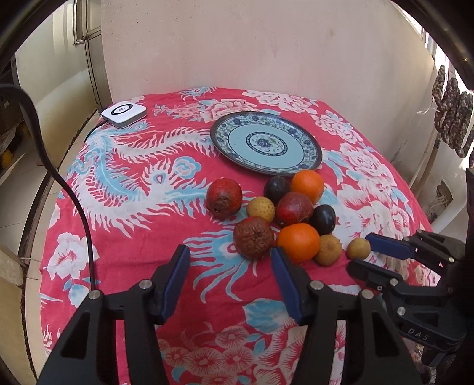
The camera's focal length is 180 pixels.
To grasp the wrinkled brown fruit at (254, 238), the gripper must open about 0.028 metres.
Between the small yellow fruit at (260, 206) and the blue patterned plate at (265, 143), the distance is 0.119 metres.
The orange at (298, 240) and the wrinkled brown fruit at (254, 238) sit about 0.031 metres from each other.
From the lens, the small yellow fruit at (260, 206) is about 0.143 metres away.
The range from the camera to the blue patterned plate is 0.227 metres.
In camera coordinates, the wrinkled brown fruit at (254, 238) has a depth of 0.120 metres.
